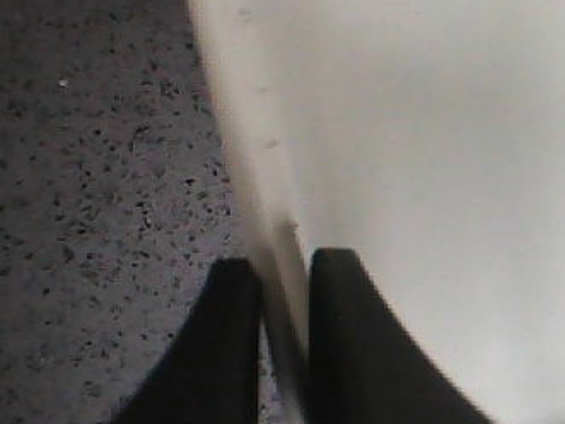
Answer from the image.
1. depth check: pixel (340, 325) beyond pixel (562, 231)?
No
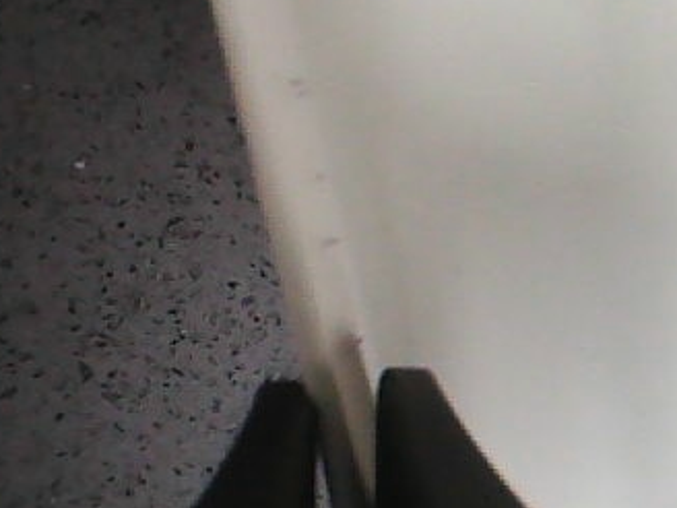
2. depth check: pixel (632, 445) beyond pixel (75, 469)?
No
